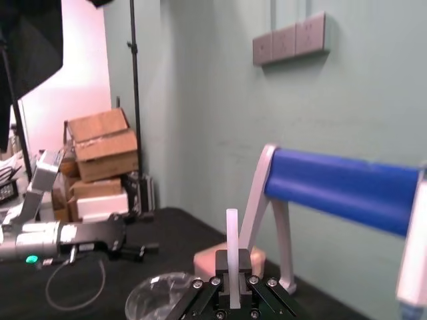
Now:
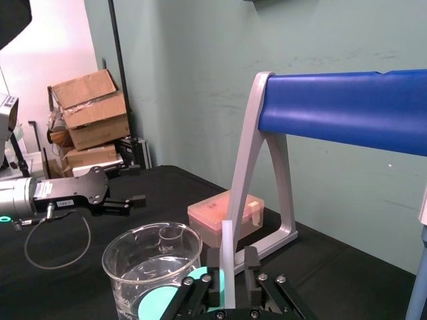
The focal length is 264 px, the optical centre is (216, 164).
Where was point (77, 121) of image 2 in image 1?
[88, 155]
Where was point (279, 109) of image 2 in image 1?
[283, 179]
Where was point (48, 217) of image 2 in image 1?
[71, 260]
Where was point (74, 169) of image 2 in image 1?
[79, 201]
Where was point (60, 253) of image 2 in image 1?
[71, 292]
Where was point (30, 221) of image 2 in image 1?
[51, 261]
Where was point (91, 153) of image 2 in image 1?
[97, 186]
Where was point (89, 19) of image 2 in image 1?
[109, 61]
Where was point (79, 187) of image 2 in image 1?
[100, 232]
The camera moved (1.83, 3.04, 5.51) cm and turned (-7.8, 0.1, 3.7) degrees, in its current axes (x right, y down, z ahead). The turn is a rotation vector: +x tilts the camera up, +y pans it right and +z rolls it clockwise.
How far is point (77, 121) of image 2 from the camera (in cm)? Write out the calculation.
Match in image 1: (88, 155)
Lens distortion: small
With the camera's turn undone = (88, 155) rotated by (7.8, -0.1, -3.7) degrees = (84, 127)
Disparity in x = 84 - 77 = 7 px, too small to triangulate
Estimated depth ≈ 163.2 cm
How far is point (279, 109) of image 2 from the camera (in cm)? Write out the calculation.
Match in image 1: (283, 179)
Lens distortion: small
With the camera's turn undone = (283, 179) rotated by (7.8, -0.1, -3.7) degrees = (282, 139)
Disparity in y = 139 - 109 = 30 px
Pixels from centre = 139 - 164 = -25 px
Depth = (focal length * move down - pixels from centre * move ahead) / disparity = (264 * 3.04 - (-25) * 5.51) / 30 = (802.56 - (-137.75)) / 30 = 940.31 / 30 = 31.3 cm
